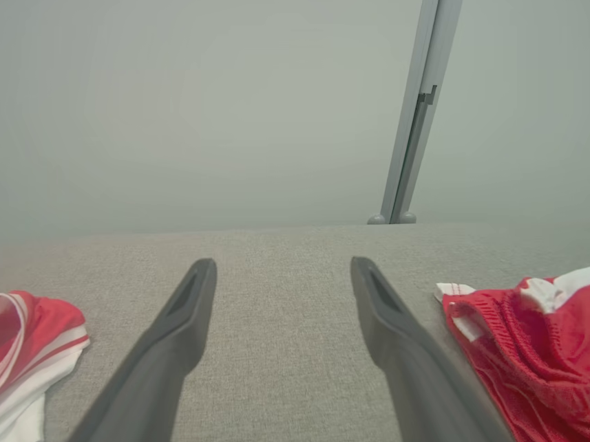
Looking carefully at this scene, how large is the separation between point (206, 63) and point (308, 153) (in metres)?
0.232

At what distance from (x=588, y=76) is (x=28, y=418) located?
97.9 centimetres

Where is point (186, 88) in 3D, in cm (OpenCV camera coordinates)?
(-17.8, -21.8, 56.6)

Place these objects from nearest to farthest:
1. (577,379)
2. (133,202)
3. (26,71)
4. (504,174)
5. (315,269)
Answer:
(577,379) < (315,269) < (26,71) < (133,202) < (504,174)

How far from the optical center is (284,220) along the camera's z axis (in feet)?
2.321

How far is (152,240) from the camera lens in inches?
14.80

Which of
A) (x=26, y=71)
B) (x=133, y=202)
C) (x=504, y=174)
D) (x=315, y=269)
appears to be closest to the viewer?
(x=315, y=269)

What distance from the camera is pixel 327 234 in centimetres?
39.6

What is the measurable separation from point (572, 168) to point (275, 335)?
0.871 meters

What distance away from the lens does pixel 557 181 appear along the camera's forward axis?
789mm

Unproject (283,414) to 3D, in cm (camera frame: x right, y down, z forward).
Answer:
(-0.6, 11.1, 18.6)

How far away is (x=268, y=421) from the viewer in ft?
0.598

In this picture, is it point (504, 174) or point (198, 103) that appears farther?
point (504, 174)

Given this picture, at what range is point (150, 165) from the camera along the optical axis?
2.000ft

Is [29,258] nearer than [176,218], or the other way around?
[29,258]

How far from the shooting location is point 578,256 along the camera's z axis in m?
0.371

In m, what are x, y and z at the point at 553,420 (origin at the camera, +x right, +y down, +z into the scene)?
(0.138, 0.106, 0.170)

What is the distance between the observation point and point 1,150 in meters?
0.549

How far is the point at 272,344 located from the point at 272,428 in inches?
2.41

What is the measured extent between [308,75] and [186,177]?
28.3 centimetres

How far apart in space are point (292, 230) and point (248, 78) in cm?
31.3

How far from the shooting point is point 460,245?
15.06 inches

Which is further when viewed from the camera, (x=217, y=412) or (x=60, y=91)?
(x=60, y=91)
